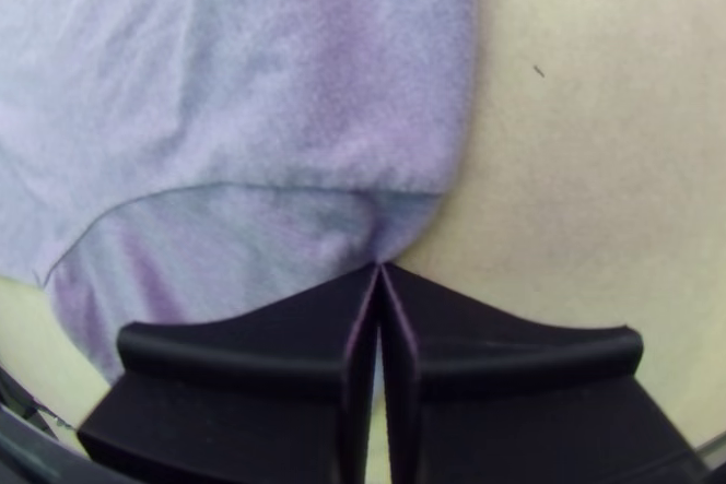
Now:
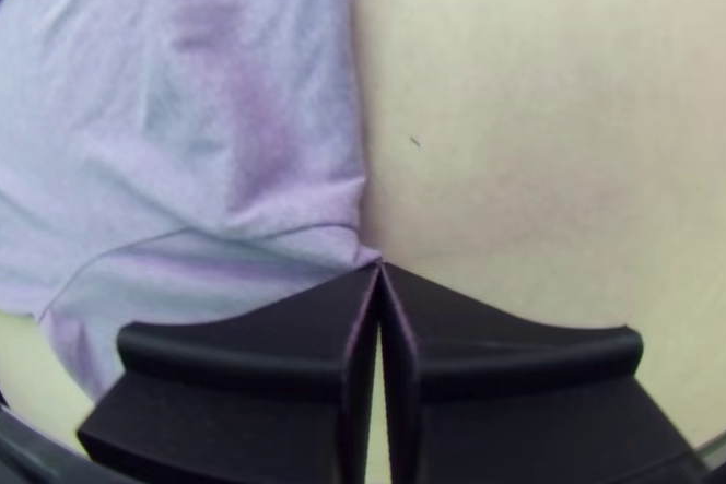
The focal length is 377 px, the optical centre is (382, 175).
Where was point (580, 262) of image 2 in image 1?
[682, 221]
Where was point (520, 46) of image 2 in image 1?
out of view
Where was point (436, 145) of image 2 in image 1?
[561, 77]
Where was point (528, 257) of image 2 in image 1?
[639, 211]
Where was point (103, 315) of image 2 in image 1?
[118, 276]
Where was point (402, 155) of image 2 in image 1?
[524, 85]
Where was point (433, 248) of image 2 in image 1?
[548, 195]
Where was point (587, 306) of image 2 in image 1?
[682, 269]
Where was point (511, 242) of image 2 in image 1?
[626, 193]
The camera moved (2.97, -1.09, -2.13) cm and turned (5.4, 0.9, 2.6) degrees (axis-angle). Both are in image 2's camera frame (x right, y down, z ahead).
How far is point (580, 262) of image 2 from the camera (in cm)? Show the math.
In image 1: (682, 221)
Lens distortion: too large to triangulate
Estimated depth ≈ 11.5 cm
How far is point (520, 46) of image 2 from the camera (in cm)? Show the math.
In image 1: out of view, so can't triangulate
Estimated depth ≈ 10.9 cm
